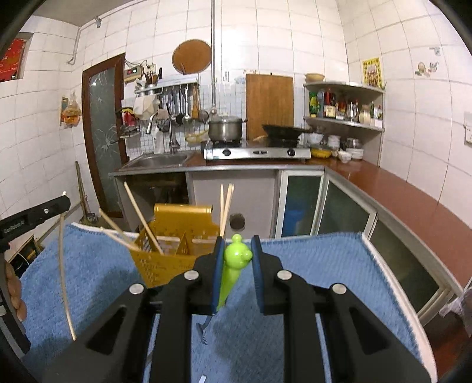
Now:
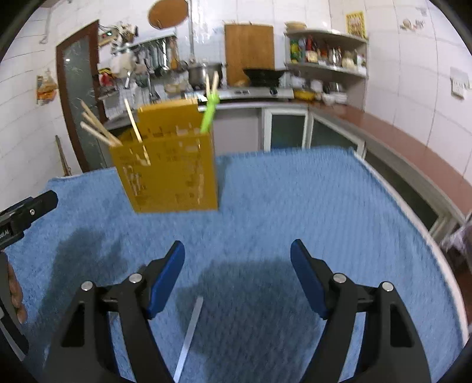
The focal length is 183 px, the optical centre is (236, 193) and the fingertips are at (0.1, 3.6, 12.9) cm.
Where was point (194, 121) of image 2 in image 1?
[208, 230]
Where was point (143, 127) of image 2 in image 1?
[160, 226]
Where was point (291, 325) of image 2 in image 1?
out of view
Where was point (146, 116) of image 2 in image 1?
[163, 216]
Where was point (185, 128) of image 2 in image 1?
[199, 234]
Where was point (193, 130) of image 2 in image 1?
[206, 237]
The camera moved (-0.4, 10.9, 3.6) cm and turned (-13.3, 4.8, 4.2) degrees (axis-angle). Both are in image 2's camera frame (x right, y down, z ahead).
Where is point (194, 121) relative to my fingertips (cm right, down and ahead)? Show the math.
Match in image 1: (208, 230)
Lens distortion: too large to triangulate
Depth ≈ 27.3 cm
Right of the camera ≈ -6.8 cm
Down from the camera ≈ -11.6 cm
From the fingertips = (right, down, depth) - fingertips = (-6.8, -11.6, 27.3) - (0.1, 3.6, 12.9) = (-6.9, -15.2, 14.4) cm
Would closing now pinch that exact spot? no
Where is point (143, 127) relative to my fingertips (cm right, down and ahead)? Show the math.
Match in image 1: (160, 226)
Lens distortion: too large to triangulate
Depth ≈ 26.7 cm
Right of the camera ≈ -15.8 cm
Down from the camera ≈ -11.2 cm
From the fingertips = (right, down, depth) - fingertips = (-15.8, -11.2, 26.7) - (0.1, 3.6, 12.9) = (-15.9, -14.8, 13.8) cm
Would closing now pinch that exact spot? no
